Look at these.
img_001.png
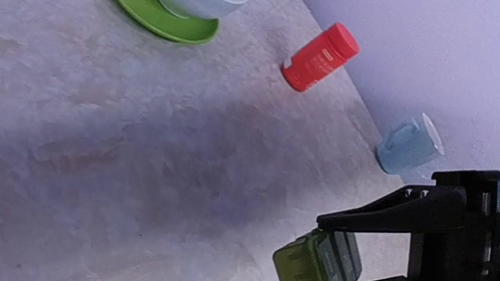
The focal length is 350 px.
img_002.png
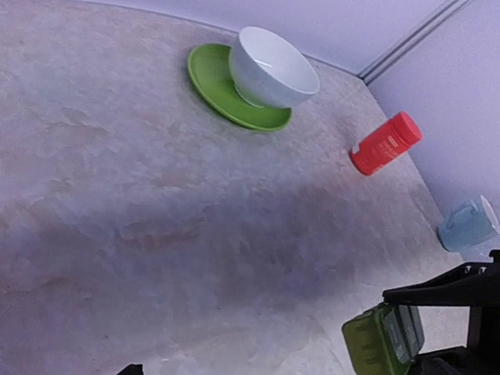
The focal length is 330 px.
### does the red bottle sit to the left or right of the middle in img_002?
Right.

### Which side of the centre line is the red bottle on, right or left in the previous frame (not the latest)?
Right.

